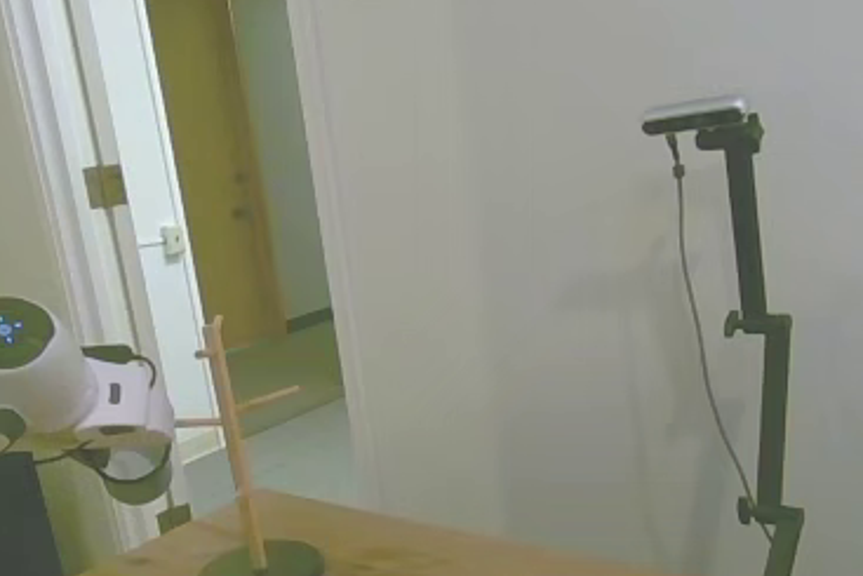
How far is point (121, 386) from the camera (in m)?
0.893
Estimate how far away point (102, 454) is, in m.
1.007
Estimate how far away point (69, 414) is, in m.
0.840
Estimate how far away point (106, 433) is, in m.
0.886
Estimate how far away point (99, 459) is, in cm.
102.1
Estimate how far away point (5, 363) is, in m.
0.738
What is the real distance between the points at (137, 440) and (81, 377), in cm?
15.1
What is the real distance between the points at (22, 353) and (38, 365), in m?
0.017
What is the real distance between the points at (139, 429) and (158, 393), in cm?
5.6
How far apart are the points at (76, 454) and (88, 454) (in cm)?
1.2
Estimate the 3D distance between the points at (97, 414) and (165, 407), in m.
0.082
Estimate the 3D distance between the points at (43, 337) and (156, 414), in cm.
18.6
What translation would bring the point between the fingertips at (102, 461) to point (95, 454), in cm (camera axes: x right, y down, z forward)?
1.1, -1.3, -5.9
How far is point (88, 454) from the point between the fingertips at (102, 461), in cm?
6.2
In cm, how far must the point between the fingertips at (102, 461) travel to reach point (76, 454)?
6.5
